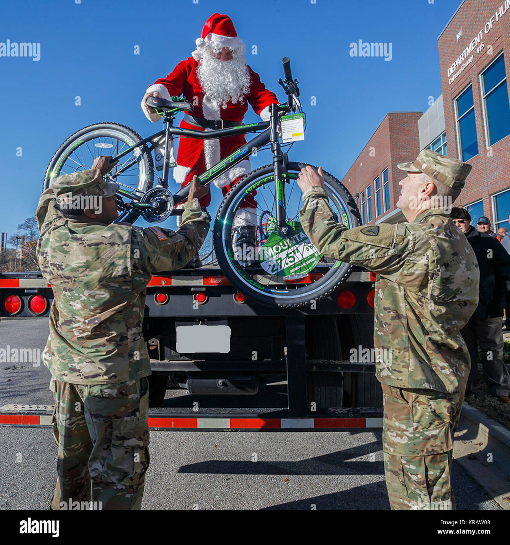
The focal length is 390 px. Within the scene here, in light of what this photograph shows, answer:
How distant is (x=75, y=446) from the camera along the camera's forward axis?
6.65 feet

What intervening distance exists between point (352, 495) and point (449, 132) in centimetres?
1710

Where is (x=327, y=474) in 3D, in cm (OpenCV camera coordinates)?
(54, 149, 291)

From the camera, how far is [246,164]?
12.7ft

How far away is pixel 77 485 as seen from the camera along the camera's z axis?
6.79 ft

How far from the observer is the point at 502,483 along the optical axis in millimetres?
2688

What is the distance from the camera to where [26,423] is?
9.00 feet

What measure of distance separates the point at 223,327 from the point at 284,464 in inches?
48.1

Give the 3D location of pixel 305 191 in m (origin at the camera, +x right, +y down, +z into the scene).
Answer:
(0.29, -0.45, 2.21)

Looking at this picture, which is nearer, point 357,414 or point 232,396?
point 357,414

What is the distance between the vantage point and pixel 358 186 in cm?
3428

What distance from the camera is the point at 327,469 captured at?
2988mm

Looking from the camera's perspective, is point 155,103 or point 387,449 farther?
point 155,103

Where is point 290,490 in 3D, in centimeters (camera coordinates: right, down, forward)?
(24, 148, 266)

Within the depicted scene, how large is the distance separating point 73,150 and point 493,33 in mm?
14233

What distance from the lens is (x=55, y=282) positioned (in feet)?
6.66

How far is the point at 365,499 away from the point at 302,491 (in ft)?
1.34

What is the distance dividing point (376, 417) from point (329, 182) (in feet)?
5.26

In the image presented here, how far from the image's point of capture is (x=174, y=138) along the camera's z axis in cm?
371

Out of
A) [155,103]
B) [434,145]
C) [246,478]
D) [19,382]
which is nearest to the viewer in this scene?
[246,478]
